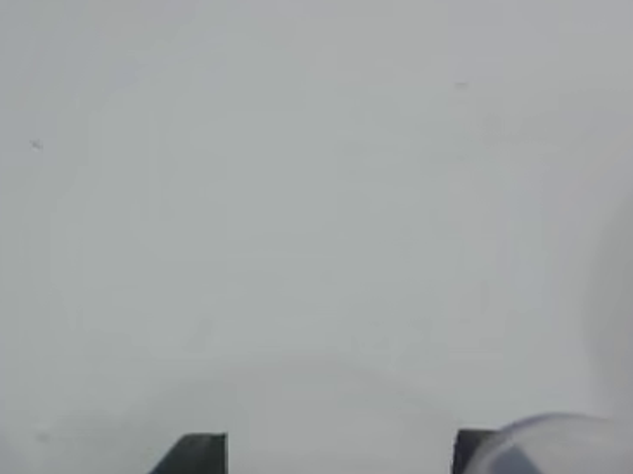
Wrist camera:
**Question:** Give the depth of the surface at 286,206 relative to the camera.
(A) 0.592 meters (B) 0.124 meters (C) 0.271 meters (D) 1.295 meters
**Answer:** (C) 0.271 meters

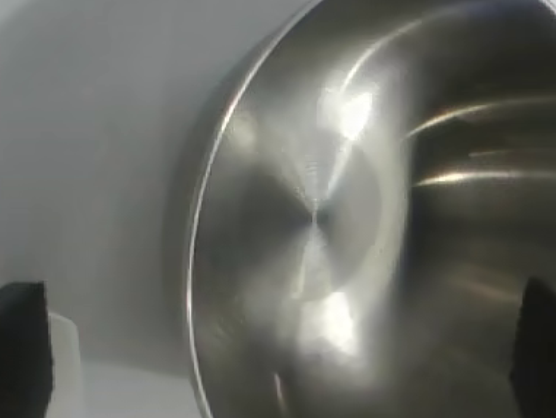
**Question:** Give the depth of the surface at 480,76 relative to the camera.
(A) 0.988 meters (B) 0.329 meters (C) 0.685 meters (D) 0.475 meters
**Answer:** (B) 0.329 meters

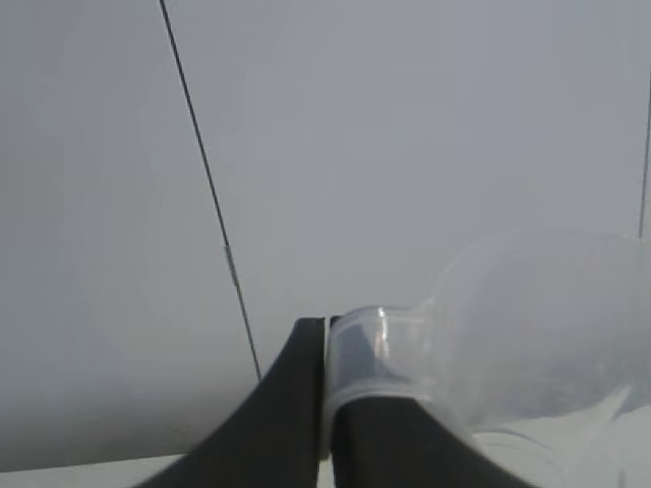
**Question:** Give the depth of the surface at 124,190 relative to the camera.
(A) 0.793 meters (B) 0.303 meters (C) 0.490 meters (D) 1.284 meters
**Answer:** (C) 0.490 meters

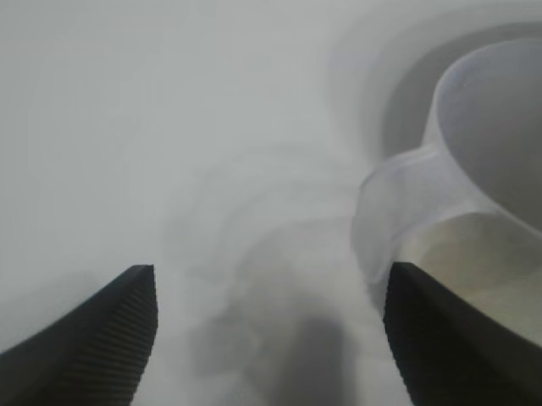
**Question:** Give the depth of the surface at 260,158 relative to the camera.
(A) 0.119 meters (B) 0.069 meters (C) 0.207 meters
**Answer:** (C) 0.207 meters

